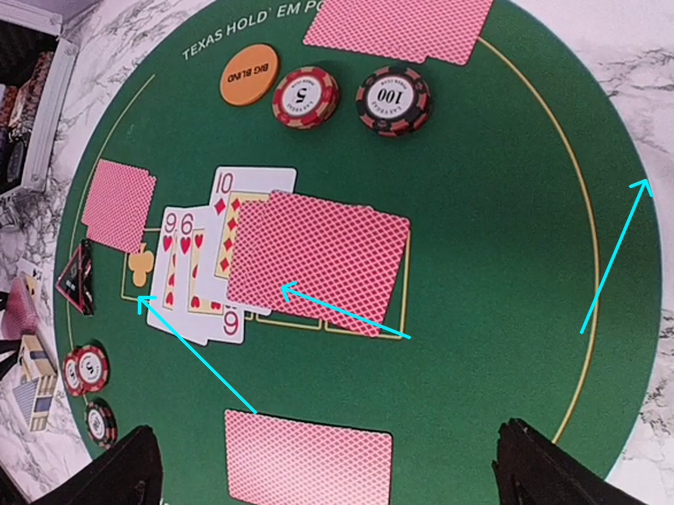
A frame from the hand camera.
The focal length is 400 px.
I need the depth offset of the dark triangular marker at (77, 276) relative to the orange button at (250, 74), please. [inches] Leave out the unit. 2
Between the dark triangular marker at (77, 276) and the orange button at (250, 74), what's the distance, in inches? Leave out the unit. 9
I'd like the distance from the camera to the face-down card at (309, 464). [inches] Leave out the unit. 8
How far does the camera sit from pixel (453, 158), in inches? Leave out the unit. 8
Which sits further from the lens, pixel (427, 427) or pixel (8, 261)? pixel (8, 261)
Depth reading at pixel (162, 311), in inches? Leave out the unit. 10
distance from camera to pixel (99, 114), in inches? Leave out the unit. 14
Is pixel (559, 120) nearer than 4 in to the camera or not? No
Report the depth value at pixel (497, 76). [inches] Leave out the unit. 7
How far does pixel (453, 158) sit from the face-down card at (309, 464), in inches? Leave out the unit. 7
